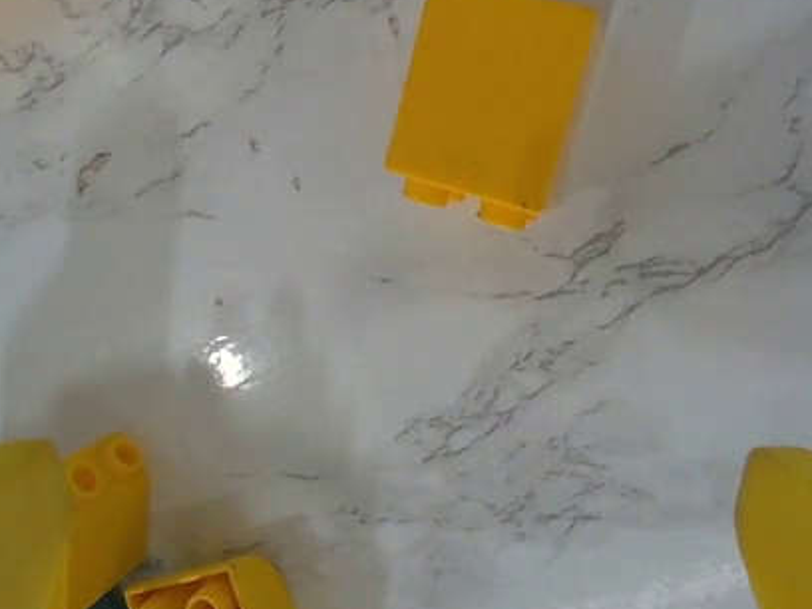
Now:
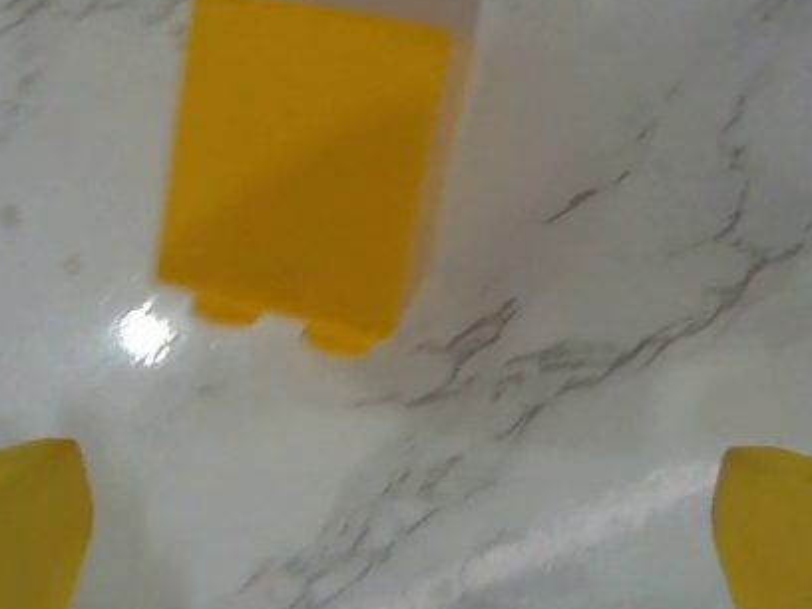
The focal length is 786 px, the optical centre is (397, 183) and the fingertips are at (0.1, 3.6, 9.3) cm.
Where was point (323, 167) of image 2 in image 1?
[506, 94]
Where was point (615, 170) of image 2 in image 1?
[703, 129]
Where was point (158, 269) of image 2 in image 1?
[385, 160]
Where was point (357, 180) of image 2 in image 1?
[528, 104]
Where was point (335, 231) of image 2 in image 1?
[510, 138]
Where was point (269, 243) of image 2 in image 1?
[464, 144]
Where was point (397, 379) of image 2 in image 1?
[530, 278]
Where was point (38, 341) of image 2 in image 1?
[263, 238]
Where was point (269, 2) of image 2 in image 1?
out of view
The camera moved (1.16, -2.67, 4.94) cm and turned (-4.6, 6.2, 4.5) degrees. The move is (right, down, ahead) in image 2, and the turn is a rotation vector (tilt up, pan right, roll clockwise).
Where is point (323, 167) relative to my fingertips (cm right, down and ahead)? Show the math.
Same point in image 1: (506, 94)
Lens distortion: small
Without the rotation = (506, 94) rotated by (4.6, -6.2, -4.5) degrees = (411, 25)
Shift in y = 25 − 167 = -142 px
Pixels from centre = 25 − 183 = -158 px
Depth = (focal length × move down − pixels from centre × move ahead) ÷ shift = (786 × (-2.67) − (-158) × 4.94) ÷ (-142) = (-2098.62 − (-780.52)) ÷ (-142) = -1318.1 ÷ (-142) = 9.3 cm
Right of the camera = (x − centre x) × depth ÷ focal length = (323 − 397) × 9.3 ÷ 786 = -0.9 cm
Down from the camera = (y − centre y) × depth ÷ focal length = (167 − 183) × 9.3 ÷ 786 = -0.2 cm
From the fingertips = (right, down, depth) − fingertips = (-0.9, -0.2, 9.3) − (0.1, 3.6, 9.3) = (-1.0, -3.8, 0.0) cm
Would the fingertips close on that exact spot? no
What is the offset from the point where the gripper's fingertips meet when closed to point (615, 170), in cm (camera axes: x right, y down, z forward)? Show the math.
Same point in image 1: (703, 129)
Lens distortion: small
Without the rotation = (703, 129) rotated by (4.6, -6.2, -4.5) degrees = (604, 48)
Shift in y = 48 − 170 = -122 px
Pixels from centre = 48 − 183 = -135 px
Depth = (focal length × move down − pixels from centre × move ahead) ÷ shift = (786 × (-2.67) − (-135) × 4.94) ÷ (-122) = (-2098.62 − (-666.9)) ÷ (-122) = -1431.72 ÷ (-122) = 11.7 cm
Right of the camera = (x − centre x) × depth ÷ focal length = (615 − 397) × 11.7 ÷ 786 = 3.2 cm
Down from the camera = (y − centre y) × depth ÷ focal length = (170 − 183) × 11.7 ÷ 786 = -0.2 cm
From the fingertips = (right, down, depth) − fingertips = (3.2, -0.2, 11.7) − (0.1, 3.6, 9.3) = (3.1, -3.8, 2.4) cm
Would the fingertips close on that exact spot? no
